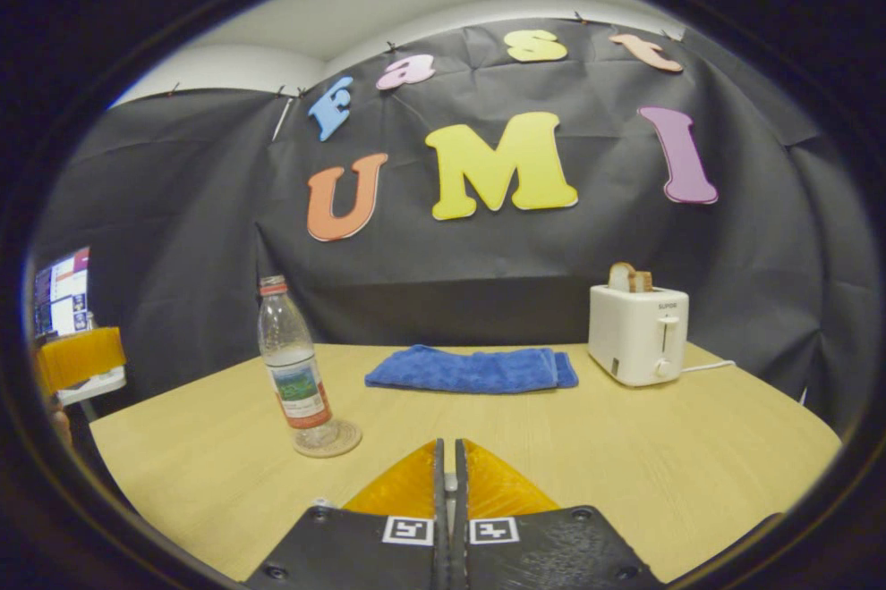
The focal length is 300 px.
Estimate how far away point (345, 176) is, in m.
0.756
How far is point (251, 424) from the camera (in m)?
0.370
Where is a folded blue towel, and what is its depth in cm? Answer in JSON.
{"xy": [472, 367], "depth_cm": 55.2}
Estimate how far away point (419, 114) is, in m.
0.616
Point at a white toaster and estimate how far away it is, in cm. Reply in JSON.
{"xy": [638, 334], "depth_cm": 37.8}
